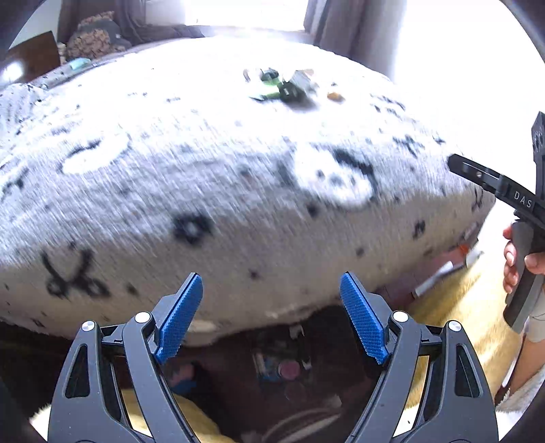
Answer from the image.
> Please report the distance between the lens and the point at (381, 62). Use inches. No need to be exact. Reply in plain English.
The point at (381, 62) is at a depth of 48in.
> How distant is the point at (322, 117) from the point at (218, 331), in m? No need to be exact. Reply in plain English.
The Euclidean distance from the point at (218, 331) to the point at (322, 117) measures 0.33m.
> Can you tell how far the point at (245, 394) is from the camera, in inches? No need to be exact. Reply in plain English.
The distance from the camera to the point at (245, 394) is 16in.
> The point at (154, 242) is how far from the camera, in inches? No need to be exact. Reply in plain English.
From the lens, the point at (154, 242) is about 5in away.
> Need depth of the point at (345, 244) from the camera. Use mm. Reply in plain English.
The point at (345, 244) appears at a camera distance of 186mm.
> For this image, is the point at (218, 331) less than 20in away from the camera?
Yes.
